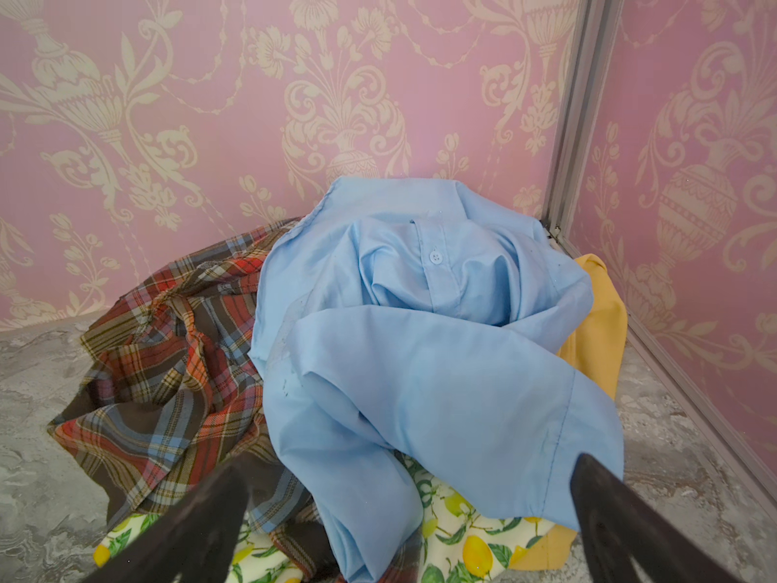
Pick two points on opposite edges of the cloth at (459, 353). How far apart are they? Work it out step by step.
Physical size ≈ 27.0 cm
Endpoints: (264, 403), (580, 323)
Apparent size = √((580 − 264)² + (403 − 323)²) = 326 px
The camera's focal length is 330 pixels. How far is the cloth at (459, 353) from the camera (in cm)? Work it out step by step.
Distance from the camera = focal length × physical size ÷ apparent size = 330 × 27.0 ÷ 326 = 27.3 cm
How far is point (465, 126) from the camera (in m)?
0.46
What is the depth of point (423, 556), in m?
0.23
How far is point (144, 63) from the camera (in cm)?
36.5
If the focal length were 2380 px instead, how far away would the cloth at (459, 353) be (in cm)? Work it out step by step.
Distance from the camera = focal length × physical size ÷ apparent size = 2380 × 27.0 ÷ 326 = 197.1 cm
